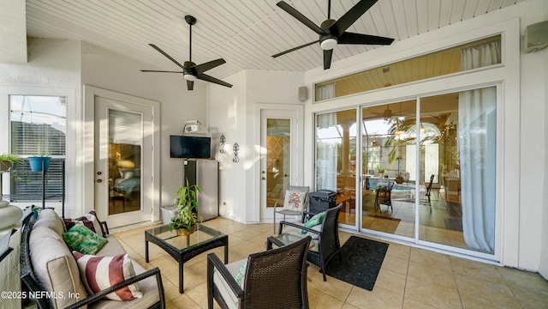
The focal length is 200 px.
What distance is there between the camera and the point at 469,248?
2.83m

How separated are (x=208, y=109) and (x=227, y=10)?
107 inches

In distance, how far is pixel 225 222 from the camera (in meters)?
4.30

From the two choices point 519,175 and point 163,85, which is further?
point 163,85

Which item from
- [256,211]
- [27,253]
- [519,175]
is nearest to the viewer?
[27,253]

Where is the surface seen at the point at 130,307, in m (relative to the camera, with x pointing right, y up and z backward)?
(-0.93, -0.99, -1.33)

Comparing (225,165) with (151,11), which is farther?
(225,165)

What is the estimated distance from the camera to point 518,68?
97.0 inches

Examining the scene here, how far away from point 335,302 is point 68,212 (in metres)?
4.10

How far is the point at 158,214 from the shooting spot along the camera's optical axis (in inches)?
164

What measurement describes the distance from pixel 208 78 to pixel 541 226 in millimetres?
4645

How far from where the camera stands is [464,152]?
287 centimetres

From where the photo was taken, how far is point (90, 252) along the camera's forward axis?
1.98 meters

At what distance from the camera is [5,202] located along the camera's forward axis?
2127 millimetres

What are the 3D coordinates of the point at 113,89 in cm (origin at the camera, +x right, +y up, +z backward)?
(-284, 114, -360)

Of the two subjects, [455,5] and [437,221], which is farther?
[437,221]

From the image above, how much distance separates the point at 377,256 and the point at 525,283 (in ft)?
4.73

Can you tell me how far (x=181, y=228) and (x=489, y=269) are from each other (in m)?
3.79

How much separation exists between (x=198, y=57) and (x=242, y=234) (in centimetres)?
334

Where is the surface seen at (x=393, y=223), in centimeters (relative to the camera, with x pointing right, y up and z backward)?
(210, -121, -358)

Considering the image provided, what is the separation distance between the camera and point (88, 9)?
8.40 feet

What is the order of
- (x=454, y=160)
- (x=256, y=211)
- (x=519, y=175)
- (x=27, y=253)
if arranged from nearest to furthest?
(x=27, y=253)
(x=519, y=175)
(x=454, y=160)
(x=256, y=211)

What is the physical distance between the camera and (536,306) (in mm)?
1892
